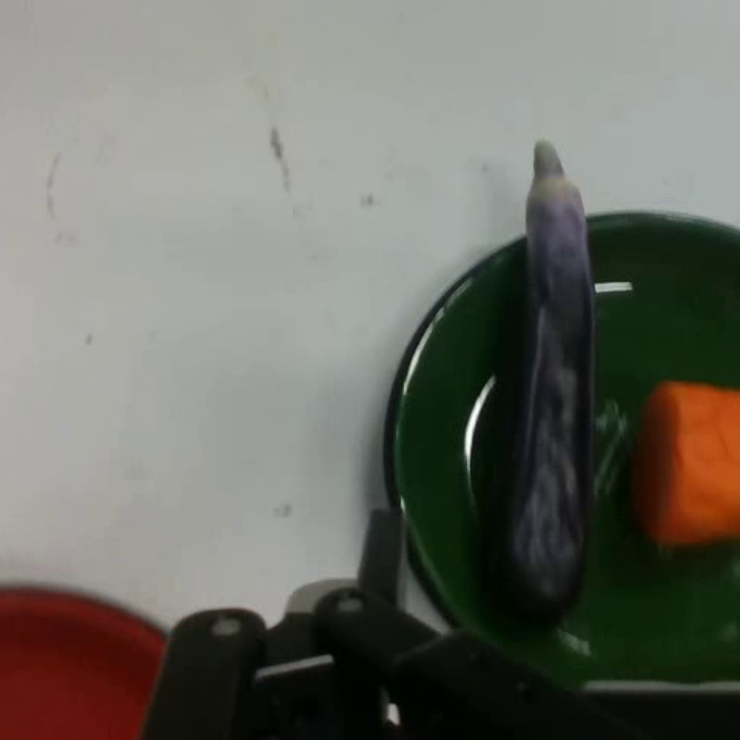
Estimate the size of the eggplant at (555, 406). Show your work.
Actual span ≈ 18.2 cm
Edge pixels: (539, 618), (572, 185)
Span in pixels = sqrt((572 - 539)^2 + (618 - 185)^2) = 434 px
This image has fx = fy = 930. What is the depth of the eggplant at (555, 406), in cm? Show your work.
Depth = focal length * actual span / span in pixels = 930 * 18.2 / 434 = 39.0 cm
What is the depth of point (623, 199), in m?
0.47
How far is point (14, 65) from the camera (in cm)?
51.3
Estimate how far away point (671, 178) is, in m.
0.47
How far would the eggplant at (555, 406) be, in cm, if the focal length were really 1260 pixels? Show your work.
Depth = focal length * actual span / span in pixels = 1260 * 18.2 / 434 = 52.8 cm
